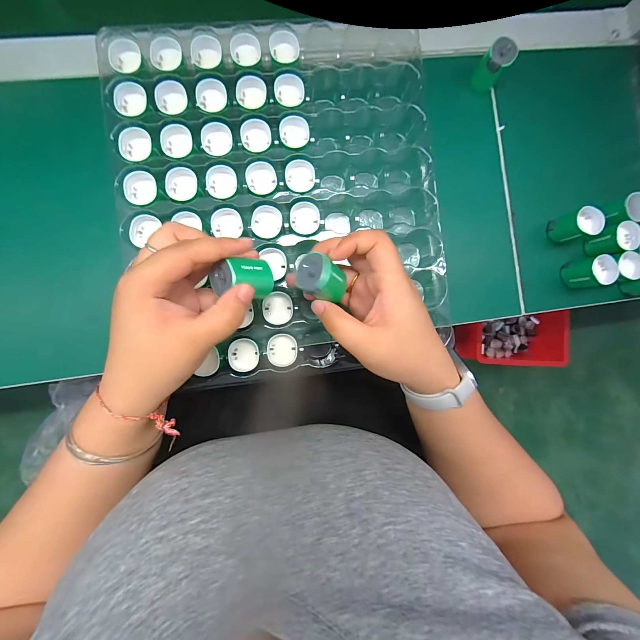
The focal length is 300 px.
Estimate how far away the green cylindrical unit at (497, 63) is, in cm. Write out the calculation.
Endpoints: (513, 40), (475, 90)
Actual size ≈ 6.6 cm
Size in the image = √((513 − 475)² + (90 − 40)²) = 63 px
Distance = focal length × actual size / size in the image = 300 × 6.6 / 63 = 31.4 cm
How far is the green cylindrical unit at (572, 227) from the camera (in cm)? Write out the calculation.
Endpoints: (546, 231), (605, 217)
Actual size ≈ 6.5 cm
Size in the image = √((605 − 546)² + (231 − 217)²) = 61 px
Distance = focal length × actual size / size in the image = 300 × 6.5 / 61 = 32.0 cm
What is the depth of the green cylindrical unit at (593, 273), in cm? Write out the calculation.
Endpoints: (561, 279), (618, 267)
Actual size ≈ 6.3 cm
Size in the image = √((618 − 561)² + (279 − 267)²) = 58 px
Distance = focal length × actual size / size in the image = 300 × 6.3 / 58 = 32.6 cm
